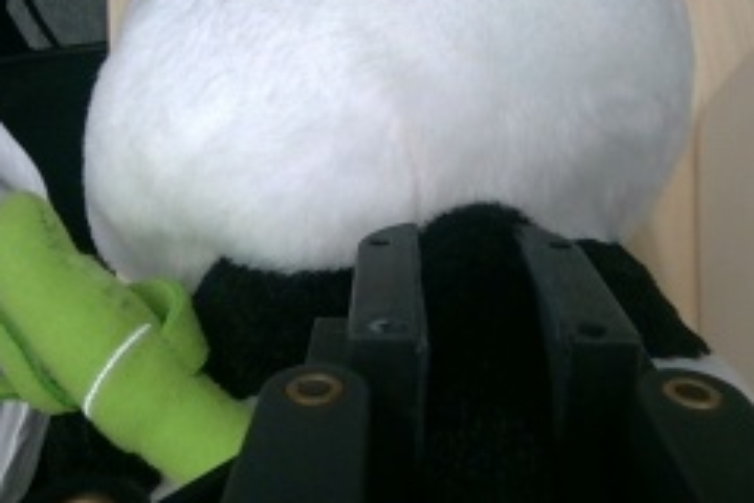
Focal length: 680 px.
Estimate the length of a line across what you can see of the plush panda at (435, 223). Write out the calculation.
Physical size ≈ 12.6 cm
Edges: (94, 238), (647, 215)
Apparent size = √((647 − 94)² + (238 − 215)²) = 553 px
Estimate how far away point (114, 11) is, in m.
0.32
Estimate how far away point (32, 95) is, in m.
0.45
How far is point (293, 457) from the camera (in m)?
0.06
